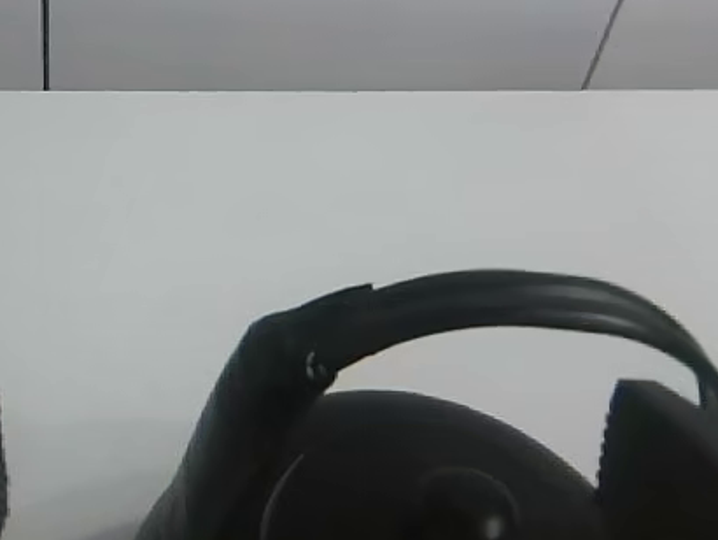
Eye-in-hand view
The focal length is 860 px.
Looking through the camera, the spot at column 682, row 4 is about 61 centimeters away.
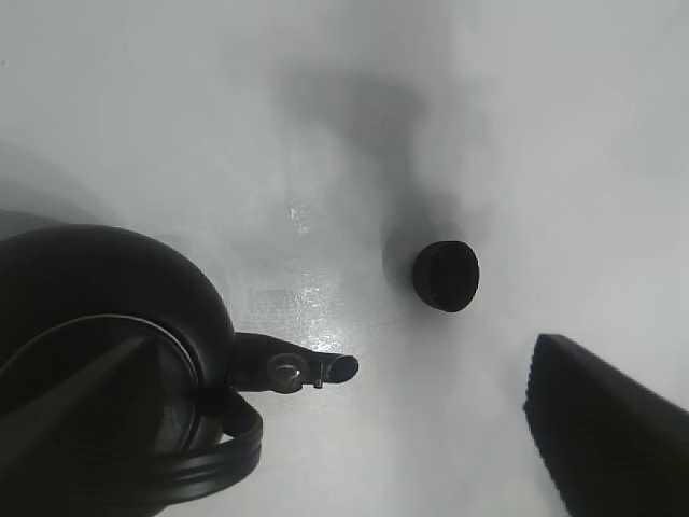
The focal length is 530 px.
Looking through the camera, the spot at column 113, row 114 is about 28 centimeters away.
